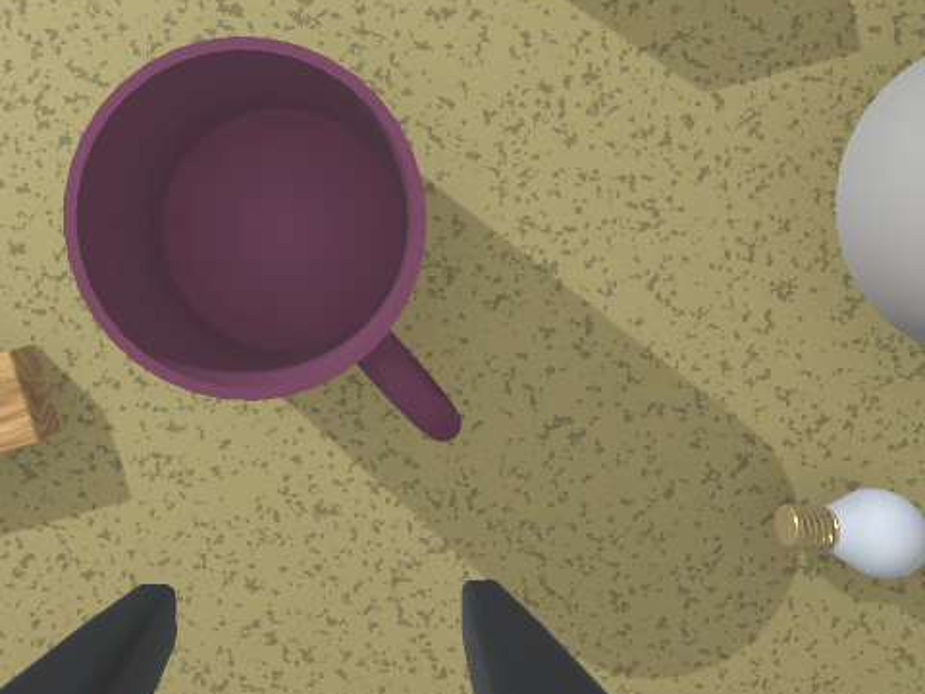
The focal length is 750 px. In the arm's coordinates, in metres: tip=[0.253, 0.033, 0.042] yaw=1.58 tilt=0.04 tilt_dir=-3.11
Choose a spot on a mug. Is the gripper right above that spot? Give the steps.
Mug: at (253, 226)
Spot straight below the gripper: (347, 430)
Gap right in the image ≈ -0.030 m
Gap up in the image ≈ 0.070 m
Image right, in the arm's axes = (cos(yaw), sin(yaw)) = (cos(1.58), sin(1.58)) = (-0.009, 1.000)
Image up, in the arm's axes = (-sin(yaw), cos(yaw)) = (-1.000, -0.009)
Move = gap right * image right + gap up * image up = -0.030 * (-0.009, 1.000) + 0.070 * (-1.000, -0.009) = (-0.070, -0.031) m
Goal = tip + move = (0.253, 0.033) + (-0.070, -0.031) = (0.183, 0.002) m
Distance to move = sqrt((-0.070)^2 + (-0.031)^2) = 0.077 m
Lined up (within 0.02 m)? 0.077 >= 0.02, so no
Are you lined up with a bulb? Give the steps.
Bulb: at (860, 531)
Spot straight below the gripper: (347, 430)
Gap right in the image ≈ 0.163 m
Gap up in the image ≈ -0.027 m
Image right, in the arm's axes = (cos(yaw), sin(yaw)) = (cos(1.58), sin(1.58)) = (-0.009, 1.000)
Image up, in the arm's axes = (-sin(yaw), cos(yaw)) = (-1.000, -0.009)
Move = gap right * image right + gap up * image up = 0.163 * (-0.009, 1.000) + (-0.027) * (-1.000, -0.009) = (0.026, 0.163) m
Goal = tip + move = (0.253, 0.033) + (0.026, 0.163) = (0.279, 0.196) m
Distance to move = sqrt(0.026^2 + 0.163^2) = 0.165 m
Lined up (within 0.02 m)? 0.165 >= 0.02, so no
